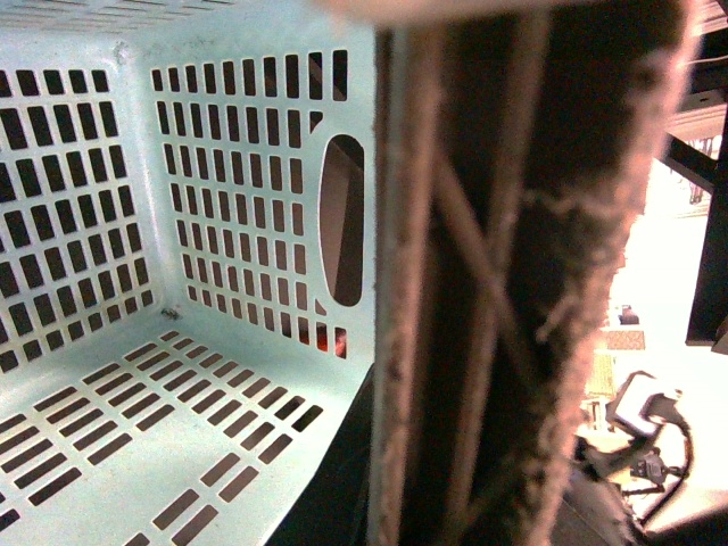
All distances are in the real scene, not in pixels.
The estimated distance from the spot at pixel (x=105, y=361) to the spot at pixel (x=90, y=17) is 8.6 in.
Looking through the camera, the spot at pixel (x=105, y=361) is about 12.7 in away.
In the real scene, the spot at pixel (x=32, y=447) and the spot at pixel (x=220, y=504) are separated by 4.8 in, point to point.
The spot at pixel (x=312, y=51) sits 9.2 in from the camera.
